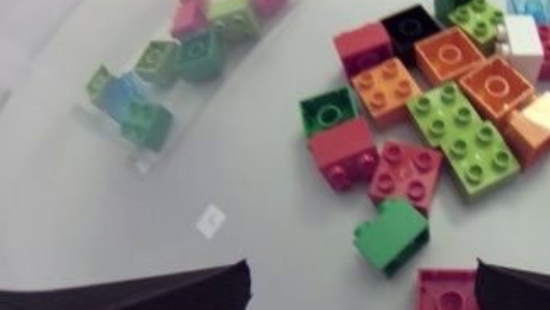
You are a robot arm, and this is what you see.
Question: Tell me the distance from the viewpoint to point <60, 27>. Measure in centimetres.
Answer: around 16.7cm

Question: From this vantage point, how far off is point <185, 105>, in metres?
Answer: around 0.269m

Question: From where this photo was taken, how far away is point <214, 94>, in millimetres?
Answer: around 286mm

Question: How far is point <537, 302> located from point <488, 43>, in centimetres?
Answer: around 18.8cm

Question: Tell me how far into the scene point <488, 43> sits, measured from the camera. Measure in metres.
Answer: around 0.201m

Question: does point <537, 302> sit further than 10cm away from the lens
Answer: no

